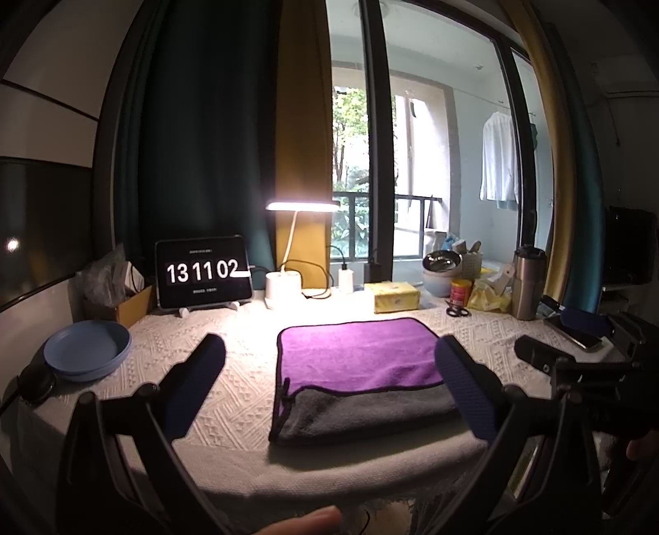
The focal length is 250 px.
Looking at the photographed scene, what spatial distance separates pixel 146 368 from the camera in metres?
0.309

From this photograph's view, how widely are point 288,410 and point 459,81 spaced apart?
3.250 m

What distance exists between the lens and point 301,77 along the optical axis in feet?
1.722

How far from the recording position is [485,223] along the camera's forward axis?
2.382 meters

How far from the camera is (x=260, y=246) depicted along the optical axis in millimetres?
669

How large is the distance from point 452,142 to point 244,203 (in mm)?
2442

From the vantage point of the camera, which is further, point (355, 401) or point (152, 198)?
point (152, 198)

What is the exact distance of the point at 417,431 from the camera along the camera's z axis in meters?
0.231

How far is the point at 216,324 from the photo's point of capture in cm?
50.2

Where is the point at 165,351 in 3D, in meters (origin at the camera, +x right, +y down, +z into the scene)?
(-0.293, 0.155, 0.369)

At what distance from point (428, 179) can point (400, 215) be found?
0.556 meters

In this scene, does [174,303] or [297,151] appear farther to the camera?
[297,151]

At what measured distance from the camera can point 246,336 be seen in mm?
462

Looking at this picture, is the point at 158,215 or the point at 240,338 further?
the point at 158,215

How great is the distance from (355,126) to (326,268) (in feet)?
7.635

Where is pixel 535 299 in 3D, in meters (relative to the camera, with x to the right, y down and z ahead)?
(0.489, 0.079, 0.441)

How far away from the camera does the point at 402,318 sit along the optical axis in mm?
543

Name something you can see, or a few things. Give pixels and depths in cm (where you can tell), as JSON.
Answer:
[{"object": "worktop", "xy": [231, 329], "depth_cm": 48.3}, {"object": "blue plate", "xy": [86, 350]}, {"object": "lit lamp", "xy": [303, 207], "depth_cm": 51.7}, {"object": "tablet", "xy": [203, 272], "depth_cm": 58.6}]
